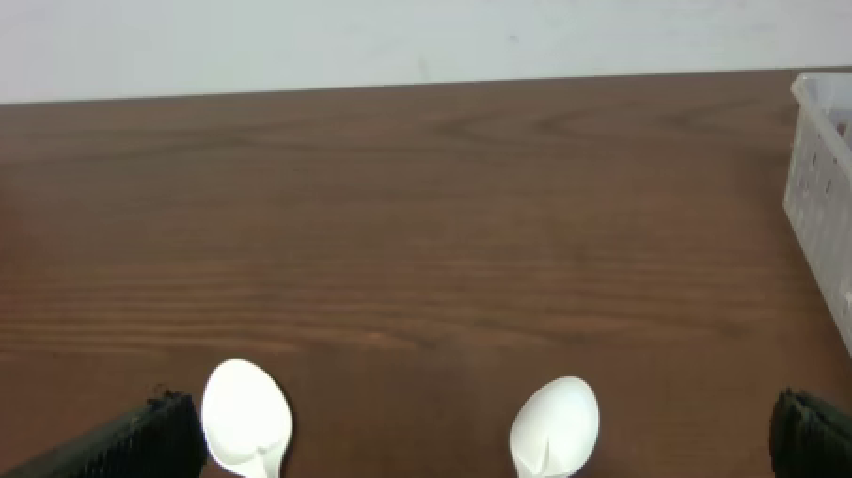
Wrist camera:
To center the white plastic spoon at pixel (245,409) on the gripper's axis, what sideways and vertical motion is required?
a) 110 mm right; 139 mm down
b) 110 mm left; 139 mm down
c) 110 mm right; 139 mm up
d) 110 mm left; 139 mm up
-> b
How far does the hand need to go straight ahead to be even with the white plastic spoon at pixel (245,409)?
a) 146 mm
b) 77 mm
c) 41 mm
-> a
